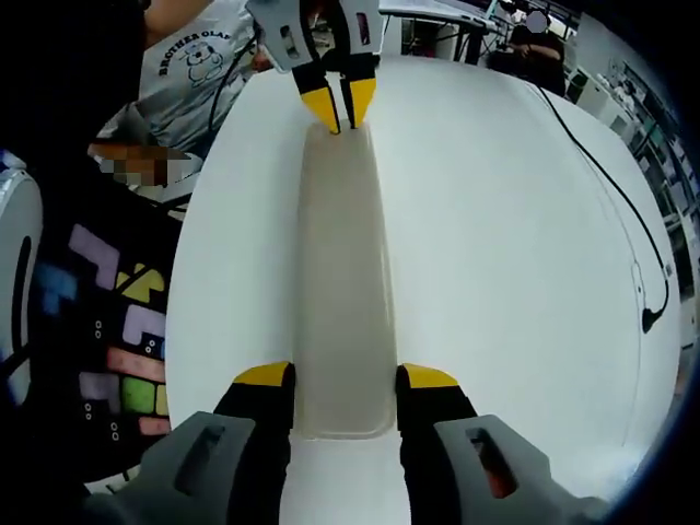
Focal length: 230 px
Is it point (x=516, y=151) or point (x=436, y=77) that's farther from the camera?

point (x=436, y=77)

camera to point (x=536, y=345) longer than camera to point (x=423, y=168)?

no

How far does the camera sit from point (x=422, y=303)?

around 5.7 inches

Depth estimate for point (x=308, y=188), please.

around 5.8 inches

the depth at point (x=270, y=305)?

around 6.0 inches

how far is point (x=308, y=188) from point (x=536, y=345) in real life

around 8.1 inches

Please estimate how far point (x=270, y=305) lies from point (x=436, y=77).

around 15.2 inches

